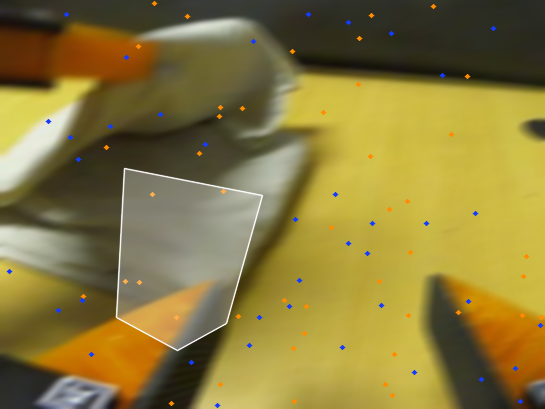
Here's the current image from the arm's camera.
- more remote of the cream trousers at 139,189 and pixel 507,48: pixel 507,48
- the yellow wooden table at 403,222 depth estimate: 0.351 m
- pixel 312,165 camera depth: 0.423 m
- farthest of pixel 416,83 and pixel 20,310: pixel 416,83
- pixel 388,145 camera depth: 0.444 m
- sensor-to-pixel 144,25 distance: 0.627 m
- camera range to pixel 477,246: 0.319 m
